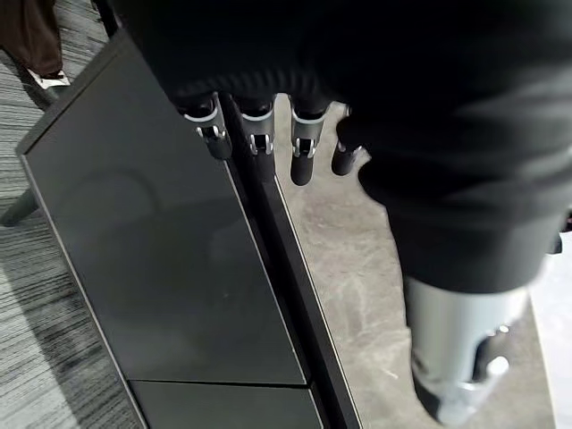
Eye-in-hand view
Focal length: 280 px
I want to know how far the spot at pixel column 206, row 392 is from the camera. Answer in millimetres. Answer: Depth: 415 mm.
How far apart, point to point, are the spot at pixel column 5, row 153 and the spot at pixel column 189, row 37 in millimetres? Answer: Looks like 791 mm.
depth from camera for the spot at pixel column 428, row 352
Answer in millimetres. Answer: 92 mm.
